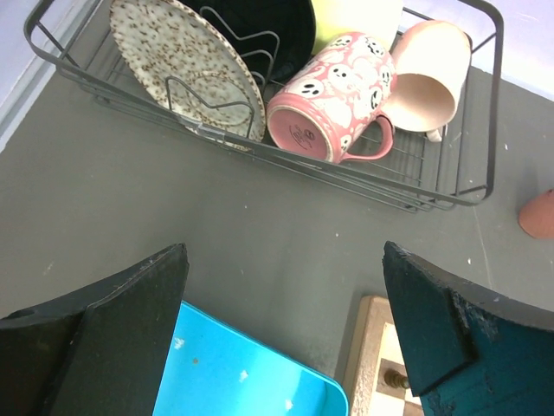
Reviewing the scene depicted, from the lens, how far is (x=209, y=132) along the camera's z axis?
0.884 ft

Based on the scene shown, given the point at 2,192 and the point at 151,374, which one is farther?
the point at 2,192

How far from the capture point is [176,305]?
0.442 feet

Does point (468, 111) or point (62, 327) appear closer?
point (62, 327)

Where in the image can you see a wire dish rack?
(260, 147)

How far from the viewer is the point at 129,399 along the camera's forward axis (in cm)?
9.5

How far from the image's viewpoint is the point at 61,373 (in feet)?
0.22

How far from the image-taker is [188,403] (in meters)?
0.30

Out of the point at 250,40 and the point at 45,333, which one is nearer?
the point at 45,333

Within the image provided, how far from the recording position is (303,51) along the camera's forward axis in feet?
1.12

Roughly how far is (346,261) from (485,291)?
11.09 inches

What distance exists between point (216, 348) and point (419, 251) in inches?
9.75

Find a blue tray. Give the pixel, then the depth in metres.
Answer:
[234, 373], 0.312 metres

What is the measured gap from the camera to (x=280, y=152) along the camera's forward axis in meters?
0.28

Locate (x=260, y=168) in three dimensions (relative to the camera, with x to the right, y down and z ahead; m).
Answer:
(-0.024, -0.045, 0.382)

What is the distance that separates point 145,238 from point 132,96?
0.14 m

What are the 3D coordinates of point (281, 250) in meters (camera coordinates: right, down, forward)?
(0.000, 0.044, 0.359)

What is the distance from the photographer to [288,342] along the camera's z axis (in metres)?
0.33

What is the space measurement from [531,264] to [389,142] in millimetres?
246
